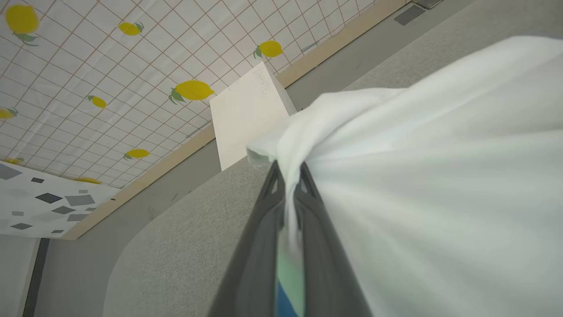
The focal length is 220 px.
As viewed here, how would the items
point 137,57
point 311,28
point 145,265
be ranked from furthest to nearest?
point 311,28 → point 137,57 → point 145,265

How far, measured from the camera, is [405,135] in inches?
5.32

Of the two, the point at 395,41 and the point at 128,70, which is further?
the point at 395,41

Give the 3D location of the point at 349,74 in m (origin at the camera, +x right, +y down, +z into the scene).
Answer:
(0.211, -0.234, 0.658)

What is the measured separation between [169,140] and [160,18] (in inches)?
16.03

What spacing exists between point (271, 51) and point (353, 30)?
265 millimetres

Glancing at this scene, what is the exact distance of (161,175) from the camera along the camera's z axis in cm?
89.2

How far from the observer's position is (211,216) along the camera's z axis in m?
0.211

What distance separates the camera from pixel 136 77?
0.559 m

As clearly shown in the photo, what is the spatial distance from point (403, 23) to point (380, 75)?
1.957 ft

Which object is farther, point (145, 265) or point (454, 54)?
point (145, 265)

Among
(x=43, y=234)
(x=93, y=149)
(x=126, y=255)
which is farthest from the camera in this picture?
(x=43, y=234)

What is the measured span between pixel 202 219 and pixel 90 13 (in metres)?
0.523

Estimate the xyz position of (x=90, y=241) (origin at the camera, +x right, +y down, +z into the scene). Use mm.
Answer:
(-936, 445, 1013)

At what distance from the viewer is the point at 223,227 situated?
0.637ft

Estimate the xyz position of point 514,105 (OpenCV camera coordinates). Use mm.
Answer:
(144, -28, 126)

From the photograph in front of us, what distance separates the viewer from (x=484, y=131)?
12.7 cm

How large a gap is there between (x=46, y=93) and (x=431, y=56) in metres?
0.792

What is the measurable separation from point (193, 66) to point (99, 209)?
0.826 m

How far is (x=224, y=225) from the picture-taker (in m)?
0.195

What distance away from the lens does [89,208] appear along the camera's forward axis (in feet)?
2.942

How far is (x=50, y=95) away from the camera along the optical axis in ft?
1.697

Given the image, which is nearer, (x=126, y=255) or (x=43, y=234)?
(x=126, y=255)
